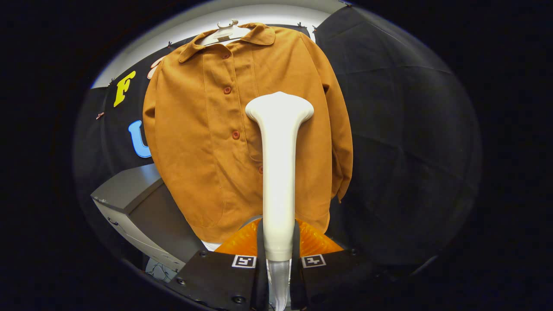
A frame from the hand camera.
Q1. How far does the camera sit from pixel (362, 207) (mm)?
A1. 639 mm

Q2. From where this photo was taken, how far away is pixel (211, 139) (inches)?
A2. 10.3 in

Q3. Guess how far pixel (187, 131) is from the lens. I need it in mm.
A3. 248 mm

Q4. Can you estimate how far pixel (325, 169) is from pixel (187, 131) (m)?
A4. 0.310 m

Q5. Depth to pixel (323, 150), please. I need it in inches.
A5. 10.7 in

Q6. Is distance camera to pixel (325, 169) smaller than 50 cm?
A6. yes

